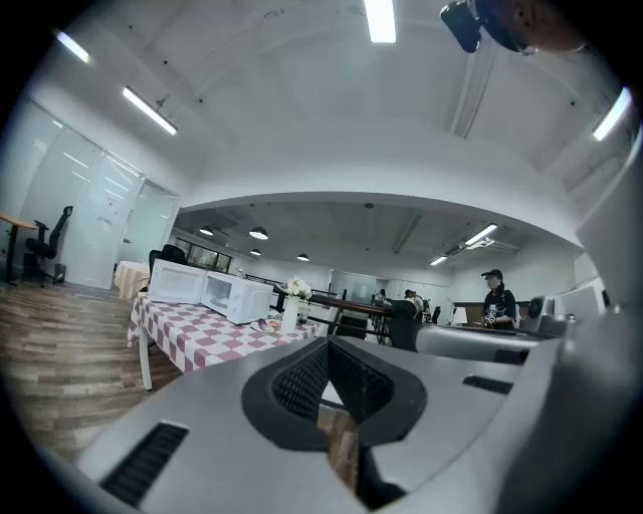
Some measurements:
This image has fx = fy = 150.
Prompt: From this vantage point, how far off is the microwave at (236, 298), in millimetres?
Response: Somewhere near 768 millimetres.

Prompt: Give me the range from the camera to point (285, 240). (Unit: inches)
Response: Close to 248.0 inches.

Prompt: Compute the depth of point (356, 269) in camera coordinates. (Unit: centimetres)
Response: Depth: 598.8 centimetres.

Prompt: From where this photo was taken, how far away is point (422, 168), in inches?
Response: Looks like 53.4 inches.

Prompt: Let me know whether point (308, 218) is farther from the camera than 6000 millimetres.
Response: No

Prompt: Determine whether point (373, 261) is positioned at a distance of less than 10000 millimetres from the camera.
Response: Yes

